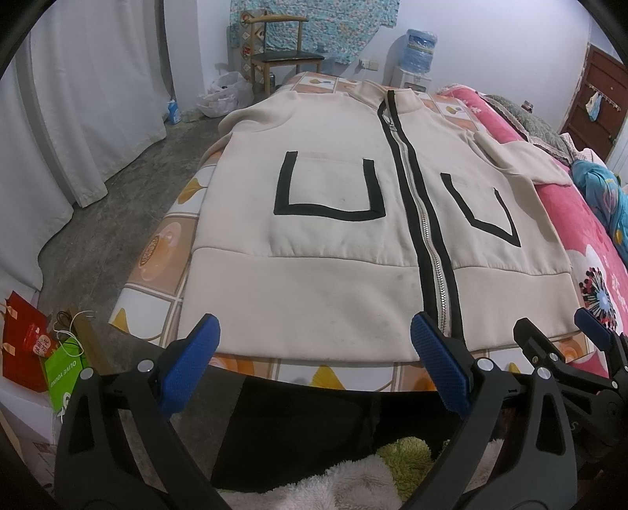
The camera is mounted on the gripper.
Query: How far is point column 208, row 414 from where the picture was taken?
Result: It's 20.5 in away.
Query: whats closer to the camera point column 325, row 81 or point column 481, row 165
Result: Point column 481, row 165.
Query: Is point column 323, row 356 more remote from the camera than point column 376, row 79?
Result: Nope
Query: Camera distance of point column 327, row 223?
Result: About 9.5 in.
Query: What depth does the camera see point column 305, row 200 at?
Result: It's roughly 10.2 in from the lens.
